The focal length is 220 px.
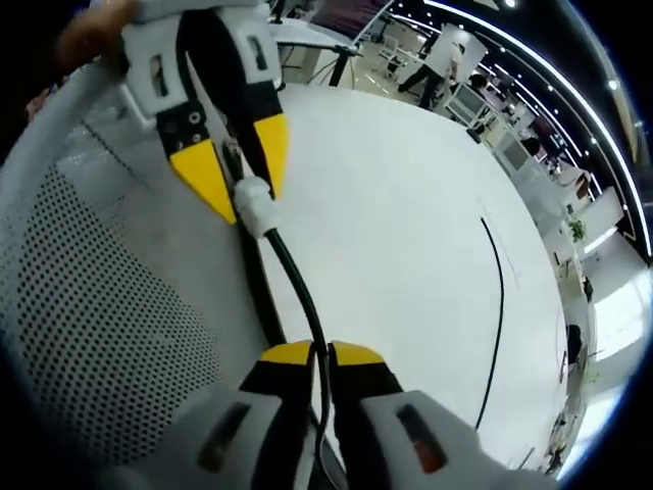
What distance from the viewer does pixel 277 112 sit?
3.69 inches

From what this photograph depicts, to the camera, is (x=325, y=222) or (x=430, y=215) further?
(x=430, y=215)

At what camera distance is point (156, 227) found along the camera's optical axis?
0.21 meters

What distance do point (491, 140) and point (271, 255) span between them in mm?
5493

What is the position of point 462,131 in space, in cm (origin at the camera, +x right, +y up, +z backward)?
(66.7, 57.2, -78.5)

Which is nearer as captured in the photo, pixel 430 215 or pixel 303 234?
pixel 303 234

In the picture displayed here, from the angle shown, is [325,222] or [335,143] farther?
[335,143]

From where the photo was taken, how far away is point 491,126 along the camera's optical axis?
3231 millimetres

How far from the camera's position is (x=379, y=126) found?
470mm

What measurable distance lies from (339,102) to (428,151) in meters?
0.27

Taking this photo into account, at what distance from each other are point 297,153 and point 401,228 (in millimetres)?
210

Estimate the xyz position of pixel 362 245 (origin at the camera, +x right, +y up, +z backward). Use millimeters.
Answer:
(49, 3, -291)

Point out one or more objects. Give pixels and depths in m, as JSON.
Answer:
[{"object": "gland", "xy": [256, 204], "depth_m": 0.096}]

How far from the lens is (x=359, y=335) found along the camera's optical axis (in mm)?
235

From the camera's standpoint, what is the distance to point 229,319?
20.2 cm

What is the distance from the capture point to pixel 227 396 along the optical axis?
5.2cm

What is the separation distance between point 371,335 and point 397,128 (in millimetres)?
523

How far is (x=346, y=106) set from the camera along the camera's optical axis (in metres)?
0.47
